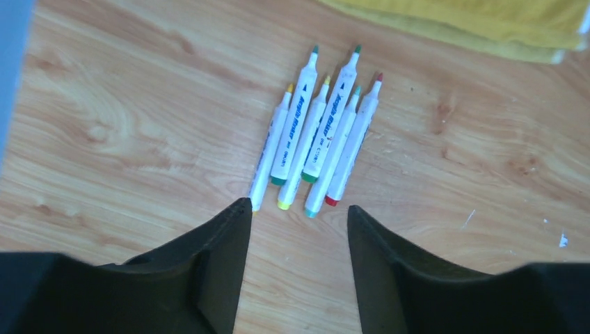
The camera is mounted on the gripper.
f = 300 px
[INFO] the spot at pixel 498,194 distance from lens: 26 cm.
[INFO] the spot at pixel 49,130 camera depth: 24 cm.
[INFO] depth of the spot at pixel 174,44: 23 cm.
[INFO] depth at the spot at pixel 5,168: 25 cm.
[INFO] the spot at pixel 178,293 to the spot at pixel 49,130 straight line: 26 cm.
